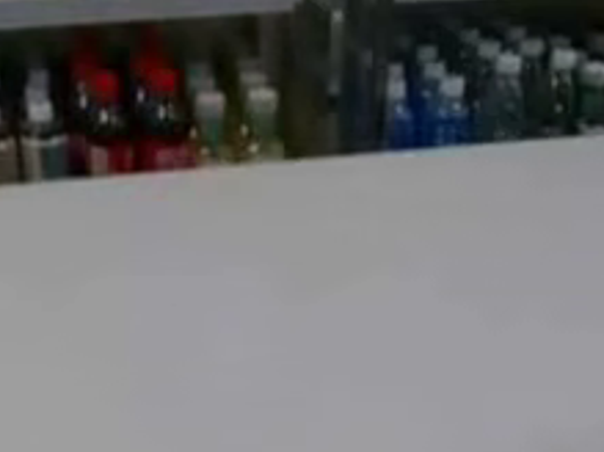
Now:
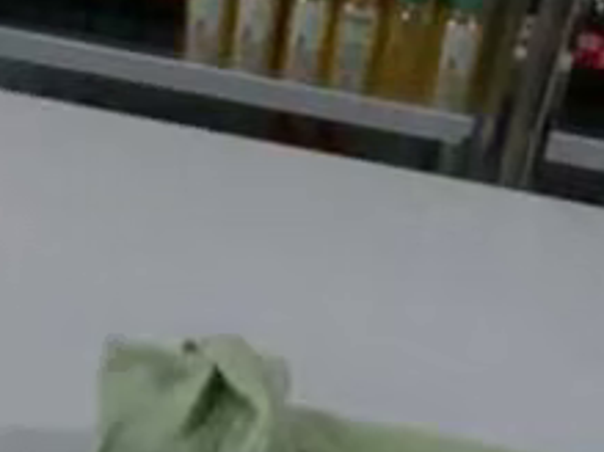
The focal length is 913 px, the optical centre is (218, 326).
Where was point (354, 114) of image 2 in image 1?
[166, 7]
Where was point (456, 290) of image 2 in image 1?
[552, 414]
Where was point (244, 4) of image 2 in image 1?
out of view
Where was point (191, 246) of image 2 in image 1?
out of view
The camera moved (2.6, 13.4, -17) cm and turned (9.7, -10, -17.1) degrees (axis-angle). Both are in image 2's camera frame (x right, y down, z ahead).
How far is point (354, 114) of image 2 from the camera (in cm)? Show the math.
In image 1: (166, 7)
Lens distortion: small
Corrected for the turn = (166, 7) rotated by (-9.7, 10, 17.1) degrees = (394, 190)
Disparity in y = 190 - 114 = 76 px
Pixels from centre = 190 - 326 = -136 px
Depth = (focal length · move down - pixels from centre · move ahead) / disparity = (913 · 13.4 - (-136) · (-17)) / 76 = (12234.2 - 2312) / 76 = 9922.2 / 76 = 130.6 cm
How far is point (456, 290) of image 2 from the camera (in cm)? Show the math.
In image 1: (552, 414)
Lens distortion: small
Corrected for the turn = (552, 414) rotated by (-9.7, 10, 17.1) degrees = (692, 721)
Disparity in y = 721 - 290 = 431 px
Pixels from centre = 721 - 326 = 395 px
Depth = (focal length · move down - pixels from centre · move ahead) / disparity = (913 · 13.4 - 395 · (-17)) / 431 = (12234.2 - (-6715)) / 431 = 18949.2 / 431 = 44.0 cm
